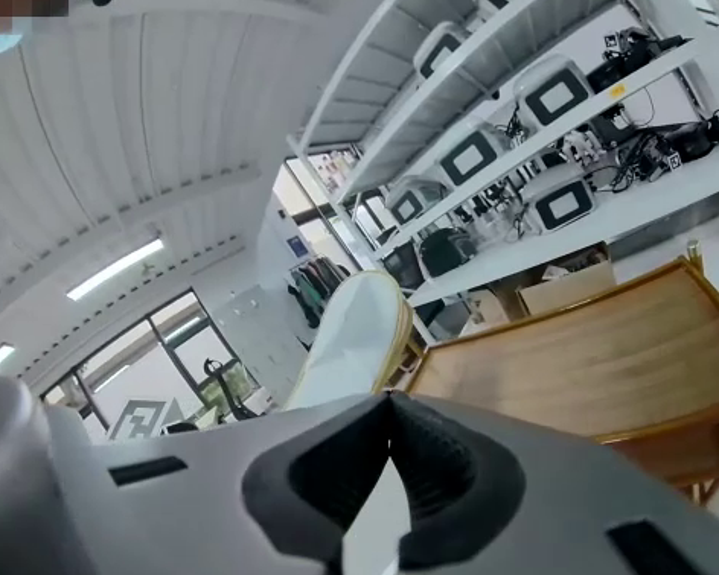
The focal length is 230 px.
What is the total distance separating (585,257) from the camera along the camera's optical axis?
2.554 ft

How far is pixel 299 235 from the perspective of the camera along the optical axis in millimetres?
4822

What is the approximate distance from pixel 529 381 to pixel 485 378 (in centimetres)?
9.9

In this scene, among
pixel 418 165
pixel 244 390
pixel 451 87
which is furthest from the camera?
pixel 244 390

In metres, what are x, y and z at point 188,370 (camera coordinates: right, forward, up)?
(-2.877, 3.370, -1.367)

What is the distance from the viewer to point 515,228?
3.189 ft

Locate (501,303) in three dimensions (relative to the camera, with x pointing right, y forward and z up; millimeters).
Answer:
(720, 1038, -86)

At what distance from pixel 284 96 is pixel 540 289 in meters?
2.612

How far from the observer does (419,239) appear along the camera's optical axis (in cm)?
174.8

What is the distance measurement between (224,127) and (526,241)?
2.642 metres

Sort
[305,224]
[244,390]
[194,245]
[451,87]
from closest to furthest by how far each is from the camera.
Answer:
[451,87] < [194,245] < [244,390] < [305,224]

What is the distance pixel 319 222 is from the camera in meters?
5.541

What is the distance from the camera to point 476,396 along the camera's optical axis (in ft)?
1.252

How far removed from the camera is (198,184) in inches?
88.00

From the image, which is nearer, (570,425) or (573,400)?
(570,425)

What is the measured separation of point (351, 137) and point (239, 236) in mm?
3415

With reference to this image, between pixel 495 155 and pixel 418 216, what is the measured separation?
572 millimetres

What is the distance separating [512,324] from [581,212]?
751 millimetres

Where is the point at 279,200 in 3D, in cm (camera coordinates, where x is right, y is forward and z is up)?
(-178.1, 483.0, 189.7)

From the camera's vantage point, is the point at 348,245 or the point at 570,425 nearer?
the point at 570,425

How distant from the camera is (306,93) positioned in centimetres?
174.0

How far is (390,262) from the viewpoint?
77.91 inches

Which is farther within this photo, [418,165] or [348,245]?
[348,245]
